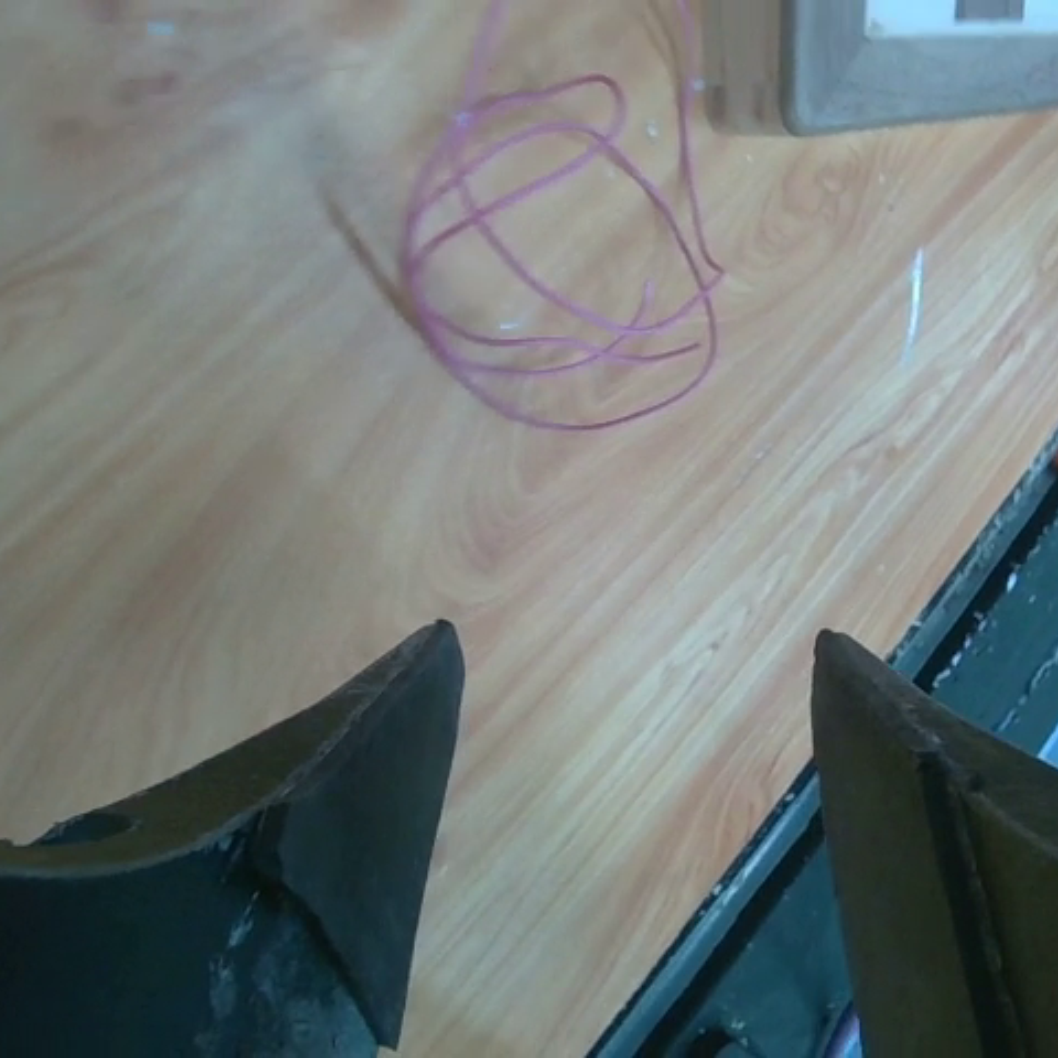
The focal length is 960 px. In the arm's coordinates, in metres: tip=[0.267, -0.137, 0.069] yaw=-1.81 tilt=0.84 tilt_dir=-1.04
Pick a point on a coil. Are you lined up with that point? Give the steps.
Coil: at (571, 355)
Where the gripper would land if lowered vertically: (431, 533)
Offset right in the image: about 0.036 m
Offset up in the image: about 0.034 m
Image right, in the arm's axes = (cos(yaw), sin(yaw)) = (cos(-1.81), sin(-1.81)) = (-0.237, -0.972)
Image up, in the arm's axes = (-sin(yaw), cos(yaw)) = (0.972, -0.237)
Move = offset right * image right + offset up * image up = 0.036 * (-0.237, -0.972) + 0.034 * (0.972, -0.237) = (0.025, -0.043) m
Target = tip + move = (0.267, -0.137) + (0.025, -0.043) = (0.292, -0.180) m
Distance to move = sqrt(0.025^2 + (-0.043)^2) = 0.050 m
Lined up (within 0.02 m)? 0.050 >= 0.02, so no
